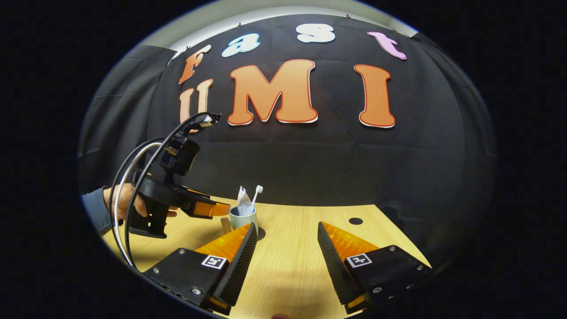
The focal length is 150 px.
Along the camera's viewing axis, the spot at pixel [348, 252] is 78 millimetres out.
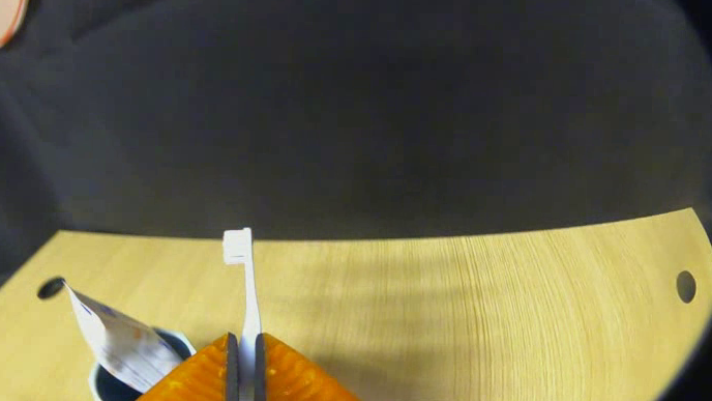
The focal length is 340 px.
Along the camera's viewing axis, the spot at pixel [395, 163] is 289 millimetres out.
